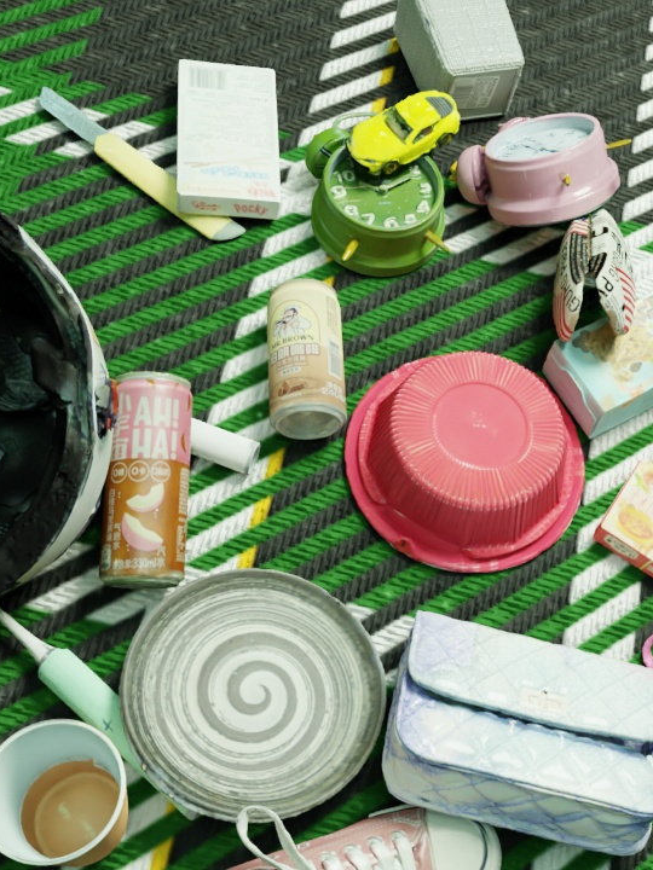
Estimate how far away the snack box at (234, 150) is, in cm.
95.7
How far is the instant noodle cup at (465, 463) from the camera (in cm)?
85.5
